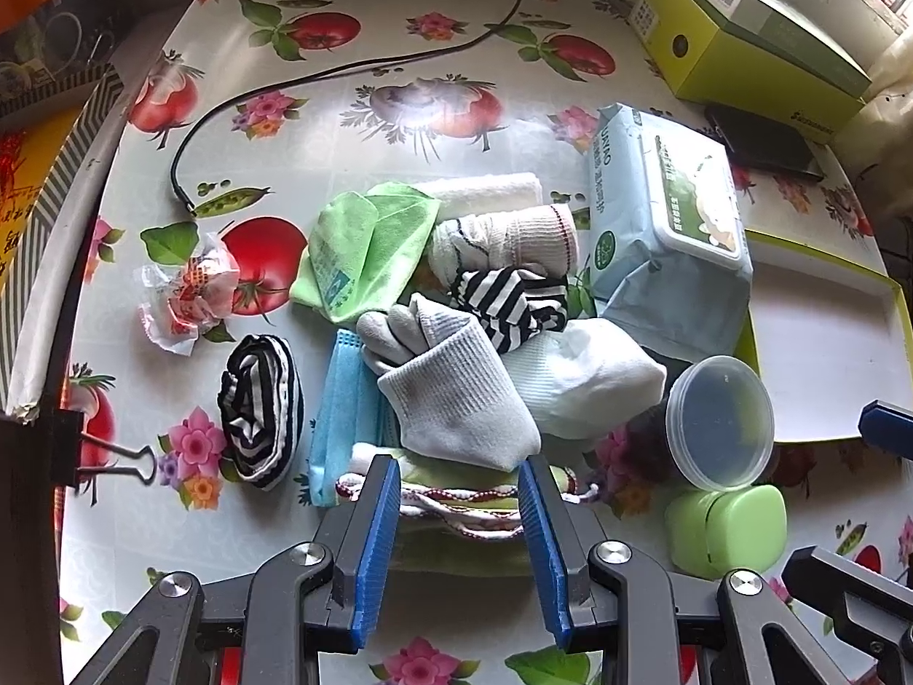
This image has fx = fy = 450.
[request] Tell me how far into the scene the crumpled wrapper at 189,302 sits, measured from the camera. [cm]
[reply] Around 22.1 centimeters
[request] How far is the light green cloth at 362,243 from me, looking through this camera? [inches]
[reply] Around 9.0 inches
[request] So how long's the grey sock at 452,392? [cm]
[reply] Around 7.9 centimeters
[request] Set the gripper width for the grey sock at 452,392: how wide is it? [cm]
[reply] Around 5.1 centimeters
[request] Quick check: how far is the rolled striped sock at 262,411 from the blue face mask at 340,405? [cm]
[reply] Around 4.1 centimeters
